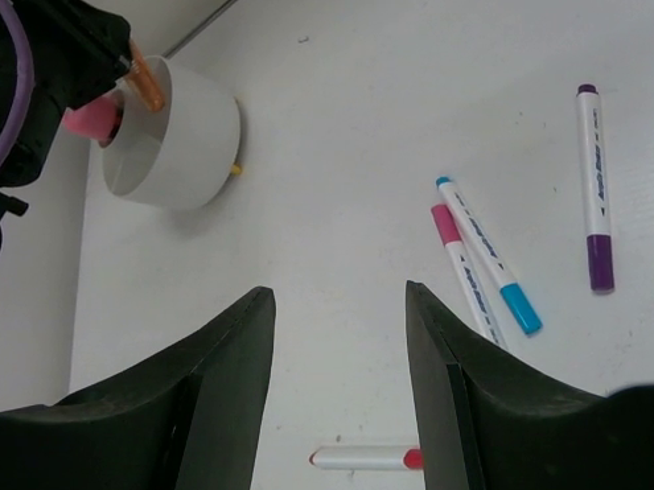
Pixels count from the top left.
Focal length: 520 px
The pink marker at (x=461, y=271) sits 13.5 in from the camera.
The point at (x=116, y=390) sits 3.1 in from the camera.
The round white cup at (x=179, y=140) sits 19.4 in from the camera.
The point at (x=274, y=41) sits 21.7 in from the camera.
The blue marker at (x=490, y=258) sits 13.0 in from the camera.
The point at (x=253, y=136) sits 21.7 in from the camera.
